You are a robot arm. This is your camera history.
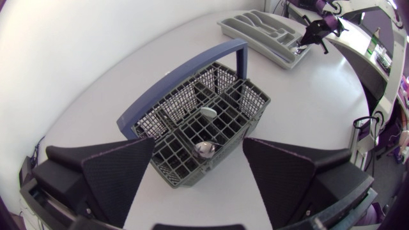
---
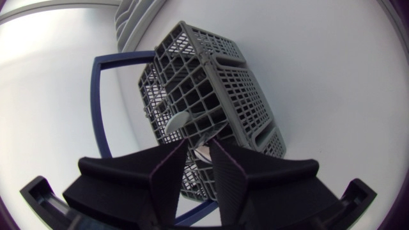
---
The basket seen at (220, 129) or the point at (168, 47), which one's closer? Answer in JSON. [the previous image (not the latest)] {"answer": "basket seen at (220, 129)"}
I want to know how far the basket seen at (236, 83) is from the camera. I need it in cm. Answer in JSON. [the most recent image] {"answer_cm": 16.6}
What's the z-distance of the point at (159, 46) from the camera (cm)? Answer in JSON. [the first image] {"answer_cm": 58.2}
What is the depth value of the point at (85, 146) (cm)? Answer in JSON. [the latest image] {"answer_cm": 45.9}
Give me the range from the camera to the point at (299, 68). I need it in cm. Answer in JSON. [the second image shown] {"answer_cm": 16.8}
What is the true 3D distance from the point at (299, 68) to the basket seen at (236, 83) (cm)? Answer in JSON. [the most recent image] {"answer_cm": 10.4}
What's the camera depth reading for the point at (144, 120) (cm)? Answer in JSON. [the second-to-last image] {"answer_cm": 24.4}
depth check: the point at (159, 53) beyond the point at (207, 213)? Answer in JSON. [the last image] {"answer": true}
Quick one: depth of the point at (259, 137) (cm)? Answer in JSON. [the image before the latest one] {"answer_cm": 31.8}
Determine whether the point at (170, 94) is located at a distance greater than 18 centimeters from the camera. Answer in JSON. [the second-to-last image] {"answer": true}
